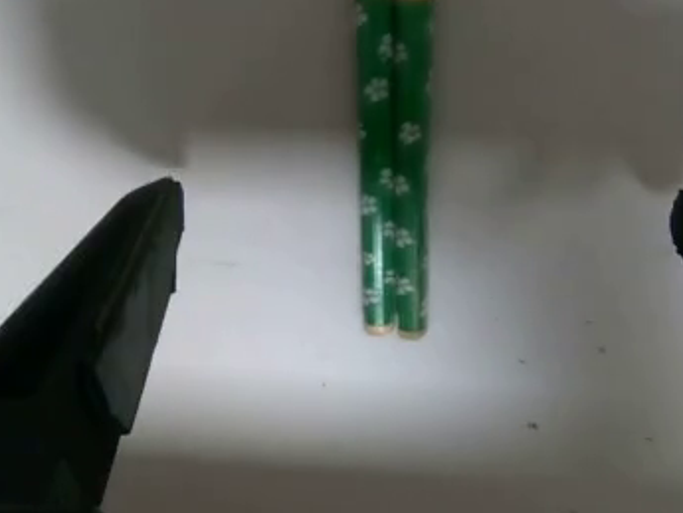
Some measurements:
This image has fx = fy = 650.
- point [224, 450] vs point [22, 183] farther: point [224, 450]
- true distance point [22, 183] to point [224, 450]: 3.4 inches
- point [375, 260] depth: 5.6 inches
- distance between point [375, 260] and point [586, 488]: 3.6 inches
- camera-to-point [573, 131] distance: 5.1 inches
